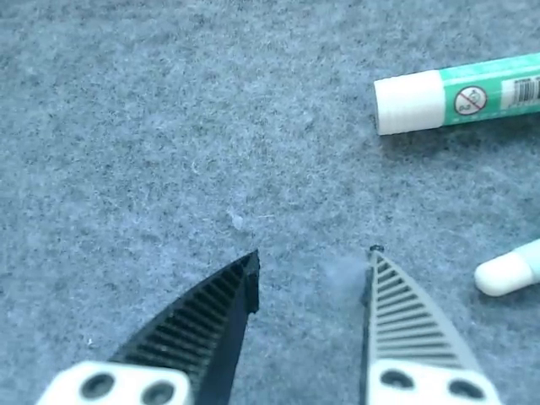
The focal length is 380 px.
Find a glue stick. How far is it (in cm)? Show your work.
Location: (501, 88)
Endpoints: (454, 67), (463, 122)
Span in the image = sqrt((463 - 454)**2 + (122 - 67)**2) = 56 px
Physical span ~ 1.9 cm
Distance = focal length * physical span / span in the image = 380 * 1.9 / 56 = 12.9 cm
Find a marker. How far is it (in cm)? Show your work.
Location: (515, 270)
Endpoints: (505, 254), (518, 289)
Span in the image = sqrt((518 - 505)**2 + (289 - 254)**2) = 37 px
Physical span ~ 1.2 cm
Distance = focal length * physical span / span in the image = 380 * 1.2 / 37 = 12.3 cm
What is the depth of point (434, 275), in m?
0.134
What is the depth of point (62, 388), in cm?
7.2
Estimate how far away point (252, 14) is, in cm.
16.4
